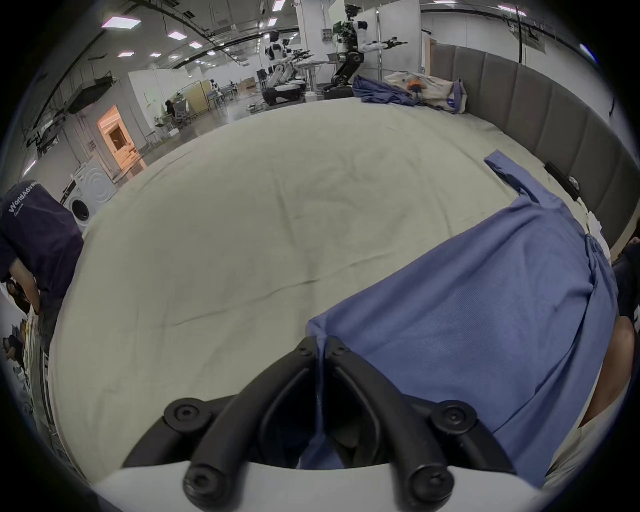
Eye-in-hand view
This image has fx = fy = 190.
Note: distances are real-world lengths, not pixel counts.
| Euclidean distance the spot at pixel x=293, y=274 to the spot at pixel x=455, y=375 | 15 centimeters |
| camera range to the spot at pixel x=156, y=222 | 24 centimeters |
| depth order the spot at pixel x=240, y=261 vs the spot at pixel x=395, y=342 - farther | the spot at pixel x=240, y=261 |
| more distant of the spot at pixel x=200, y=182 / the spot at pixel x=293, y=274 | the spot at pixel x=200, y=182 |
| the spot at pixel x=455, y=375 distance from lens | 10 centimeters |
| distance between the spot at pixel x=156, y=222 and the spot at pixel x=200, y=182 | 11 centimeters |
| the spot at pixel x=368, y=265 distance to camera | 15 centimeters |
